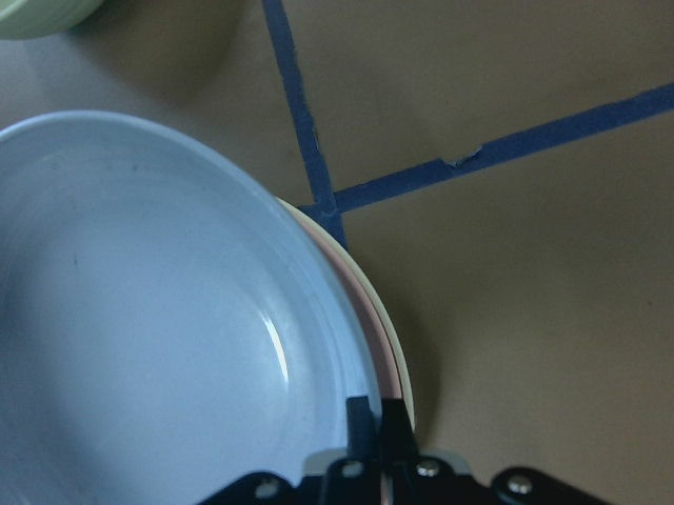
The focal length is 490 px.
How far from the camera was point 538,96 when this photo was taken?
192 millimetres

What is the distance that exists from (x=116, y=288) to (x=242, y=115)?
10.0cm

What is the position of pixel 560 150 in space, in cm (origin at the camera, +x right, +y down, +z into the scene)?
(8.5, -3.8, 19.0)

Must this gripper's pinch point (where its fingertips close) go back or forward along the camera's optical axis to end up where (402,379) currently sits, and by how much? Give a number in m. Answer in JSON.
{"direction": "forward", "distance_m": 0.027}

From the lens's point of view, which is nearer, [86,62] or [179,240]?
[179,240]

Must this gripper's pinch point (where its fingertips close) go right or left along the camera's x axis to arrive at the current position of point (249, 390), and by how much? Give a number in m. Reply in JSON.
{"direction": "left", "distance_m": 0.043}

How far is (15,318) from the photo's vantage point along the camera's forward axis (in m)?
0.19

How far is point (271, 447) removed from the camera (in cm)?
16.9

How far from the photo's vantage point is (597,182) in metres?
0.19

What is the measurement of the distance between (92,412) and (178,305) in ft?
0.19

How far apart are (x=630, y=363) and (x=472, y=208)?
0.08m

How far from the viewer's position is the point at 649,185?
181mm

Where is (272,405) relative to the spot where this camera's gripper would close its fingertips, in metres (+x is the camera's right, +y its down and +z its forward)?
(-0.035, -0.007, 0.006)

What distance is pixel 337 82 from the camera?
21.5cm

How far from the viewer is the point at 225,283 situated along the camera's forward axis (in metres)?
0.16

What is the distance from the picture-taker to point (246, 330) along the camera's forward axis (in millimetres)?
164

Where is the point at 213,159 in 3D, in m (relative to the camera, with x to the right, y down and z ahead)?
(-0.039, -0.027, 0.146)

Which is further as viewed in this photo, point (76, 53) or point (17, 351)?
point (76, 53)

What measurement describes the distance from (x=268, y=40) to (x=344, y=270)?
125 millimetres

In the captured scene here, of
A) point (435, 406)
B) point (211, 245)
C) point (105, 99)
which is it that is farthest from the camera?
point (105, 99)

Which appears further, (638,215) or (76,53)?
(76,53)

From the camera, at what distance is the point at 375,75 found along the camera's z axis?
210 mm

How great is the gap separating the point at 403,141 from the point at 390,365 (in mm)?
96

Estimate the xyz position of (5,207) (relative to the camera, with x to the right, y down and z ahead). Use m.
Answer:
(-0.121, -0.015, 0.174)

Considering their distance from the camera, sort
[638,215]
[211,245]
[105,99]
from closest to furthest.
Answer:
[211,245], [638,215], [105,99]

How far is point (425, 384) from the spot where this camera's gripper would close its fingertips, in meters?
0.05
